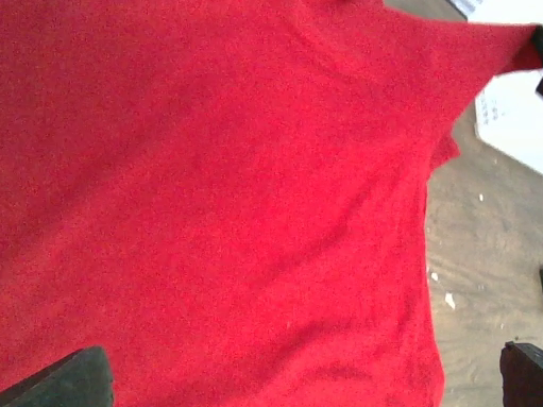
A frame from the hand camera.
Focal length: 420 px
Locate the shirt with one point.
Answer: (224, 172)
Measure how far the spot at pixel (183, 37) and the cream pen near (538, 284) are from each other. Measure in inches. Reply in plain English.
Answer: This image doesn't seem to have a cream pen in it.
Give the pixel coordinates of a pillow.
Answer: I don't see the pillow anywhere in the frame.
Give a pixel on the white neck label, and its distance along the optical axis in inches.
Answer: I don't see a white neck label.
